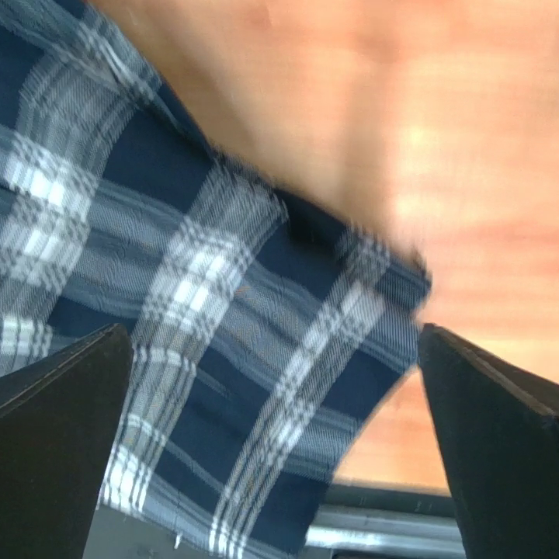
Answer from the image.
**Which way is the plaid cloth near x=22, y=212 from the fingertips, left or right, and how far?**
126 mm left, more or less.

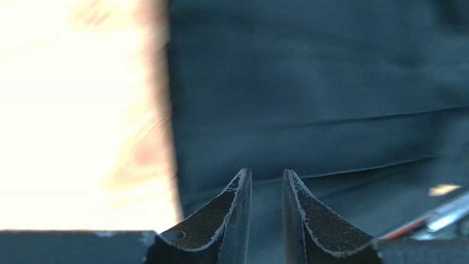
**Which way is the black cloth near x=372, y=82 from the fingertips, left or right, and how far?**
109 mm right, more or less.

